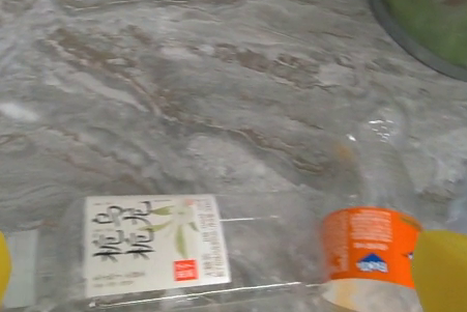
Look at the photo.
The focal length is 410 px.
(1) I'm curious how wide the white label at (158, 250) is. Tell me briefly.
Solution: It measures about 5.5 centimetres.
(2) distance the white label at (158, 250) and the orange-label bottle at (370, 246)
Tell me briefly.
Solution: Best guess: 13.4 centimetres.
(3) Report the longest visible dimension of the white label at (158, 250). Tell me briefly.
Solution: It's 8.1 centimetres long.
